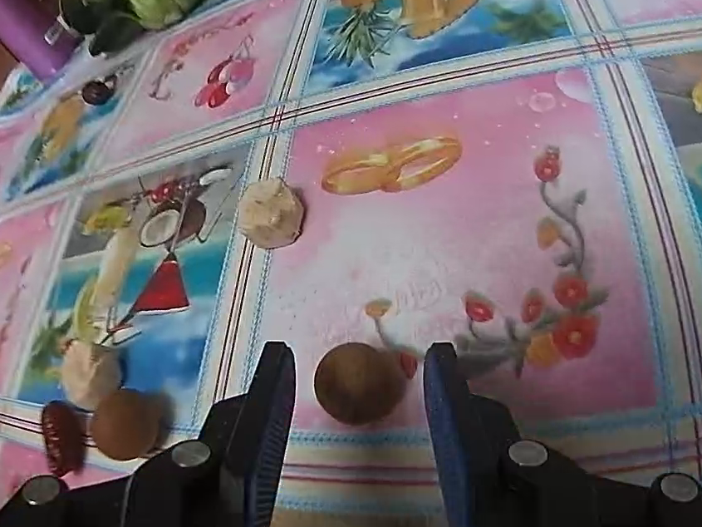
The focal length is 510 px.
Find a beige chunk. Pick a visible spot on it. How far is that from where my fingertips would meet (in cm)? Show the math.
Where the fingertips would meet: at (362, 364), depth ≈ 12.9 cm
Beige chunk: at (269, 214), depth ≈ 18.1 cm
Ahead = object depth - fingertip depth = 18.1 - 12.9 = 5.2 cm
Right of the fingertips ≈ -3.3 cm
Down from the fingertips ≈ -4.0 cm
Total distance = √(ahead² + right² + down²) = √(5.2² + (-3.3)² + (-4.0)²) = 7.3 cm
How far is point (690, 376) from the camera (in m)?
0.106
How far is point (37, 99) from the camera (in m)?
0.444
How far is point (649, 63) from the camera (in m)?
0.165
